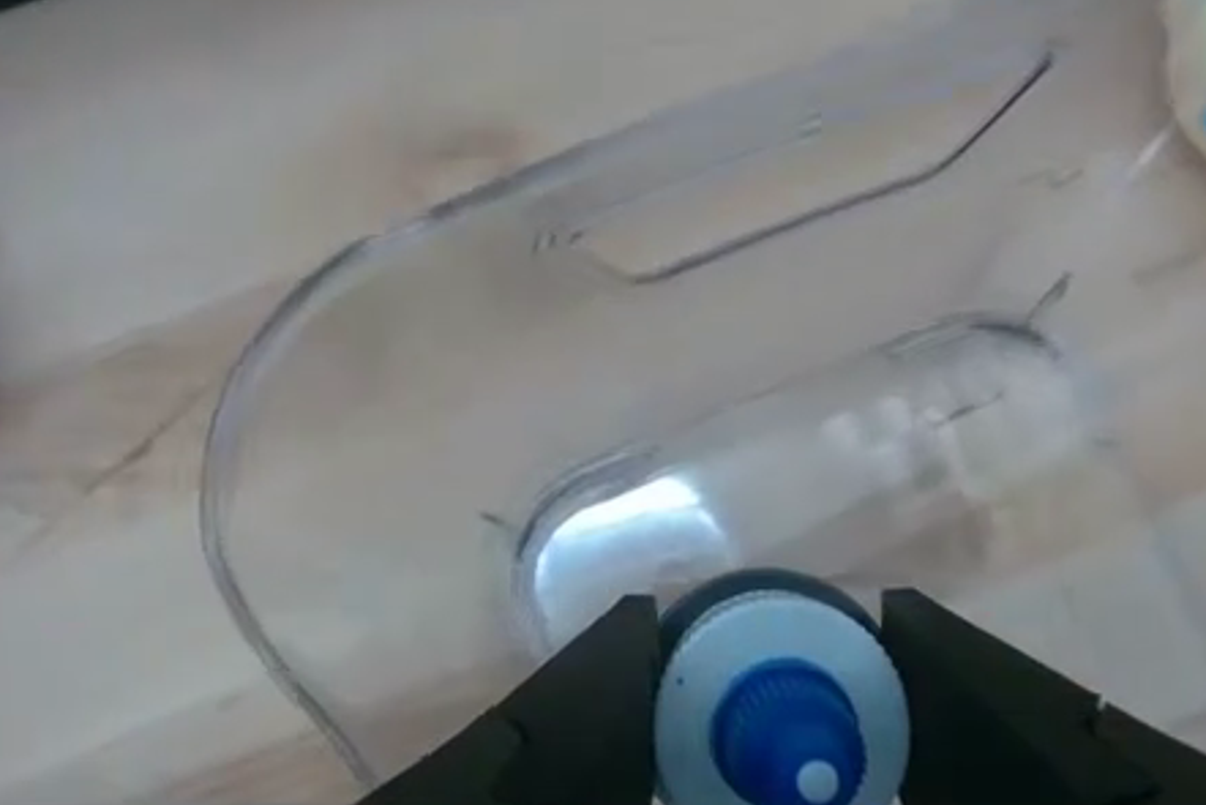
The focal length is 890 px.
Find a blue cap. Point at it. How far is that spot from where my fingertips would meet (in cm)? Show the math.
Where the fingertips would meet: pixel (778, 627), depth ≈ 11.0 cm
Blue cap: pixel (787, 738), depth ≈ 7.9 cm
Forward = object depth - fingertip depth = 7.9 - 11.0 = -3.1 cm
Right of the fingertips ≈ -0.2 cm
Down from the fingertips ≈ 0.5 cm
Total distance = √(forward² + right² + down²) = √((-3.1)² + (-0.2)² + 0.5²) = 3.1 cm
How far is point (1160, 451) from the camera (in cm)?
21.0
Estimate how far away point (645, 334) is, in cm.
21.1
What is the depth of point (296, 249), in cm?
21.2
